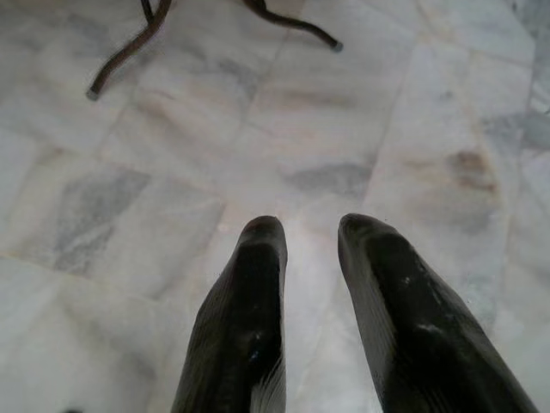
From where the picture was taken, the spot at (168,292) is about 27.7 in away.
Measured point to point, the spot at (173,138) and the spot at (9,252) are 16.6 in apart.
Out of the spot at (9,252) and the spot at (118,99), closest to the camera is the spot at (9,252).
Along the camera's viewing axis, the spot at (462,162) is 33.3 in out.
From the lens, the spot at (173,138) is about 32.9 in away.
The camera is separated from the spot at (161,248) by 29.0 in.
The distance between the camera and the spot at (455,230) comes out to 31.3 in.
